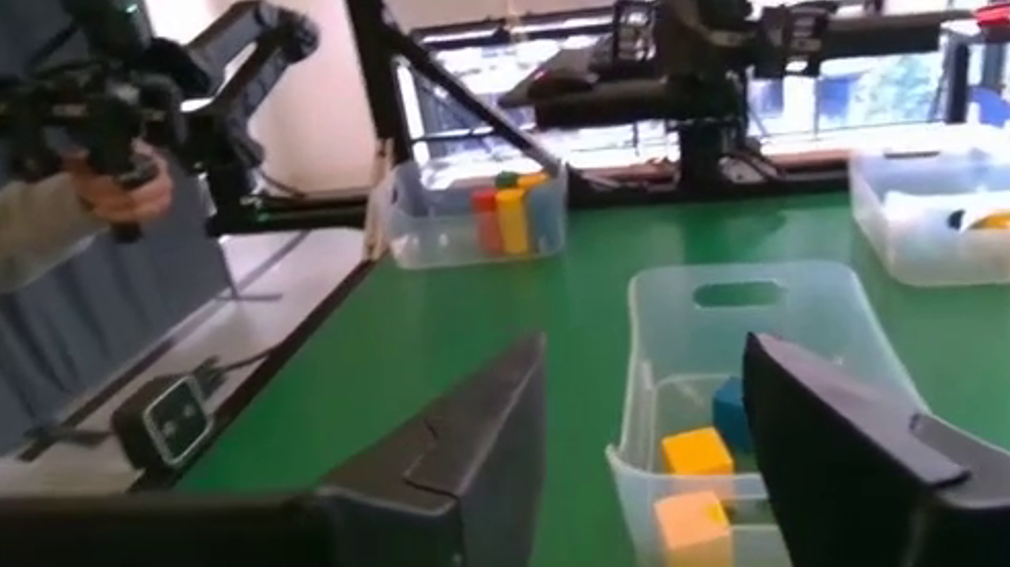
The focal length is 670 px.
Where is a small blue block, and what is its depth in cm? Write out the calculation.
Pixel: (732, 439)
Endpoints: (723, 383), (736, 453)
Apparent size = √((736 - 723)² + (453 - 383)²) = 71 px
Real size ≈ 4.0 cm
Depth = focal length × real size / apparent size = 670 × 4.0 / 71 = 37.7 cm
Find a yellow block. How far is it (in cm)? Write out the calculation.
Pixel: (695, 539)
Endpoints: (662, 548), (731, 537)
Apparent size = √((731 - 662)² + (548 - 537)²) = 70 px
Real size ≈ 3.0 cm
Depth = focal length × real size / apparent size = 670 × 3.0 / 70 = 28.7 cm
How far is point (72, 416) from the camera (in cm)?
202.5
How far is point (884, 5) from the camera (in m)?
1.068
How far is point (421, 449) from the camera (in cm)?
6.7
